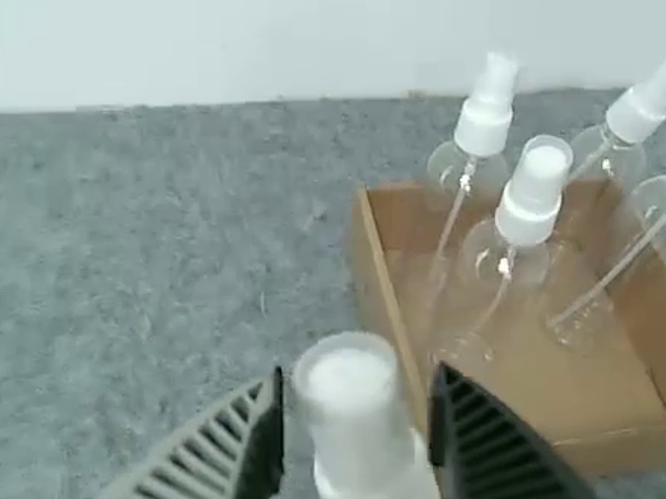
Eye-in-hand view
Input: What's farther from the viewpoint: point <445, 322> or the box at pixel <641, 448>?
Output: Point <445, 322>.
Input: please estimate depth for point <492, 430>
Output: Approx. 105 mm.
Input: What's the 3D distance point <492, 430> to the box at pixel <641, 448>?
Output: Approx. 255 mm.
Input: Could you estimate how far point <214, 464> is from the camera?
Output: Approx. 98 mm.
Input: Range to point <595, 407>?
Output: Approx. 369 mm.
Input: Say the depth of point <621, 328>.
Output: Approx. 402 mm.
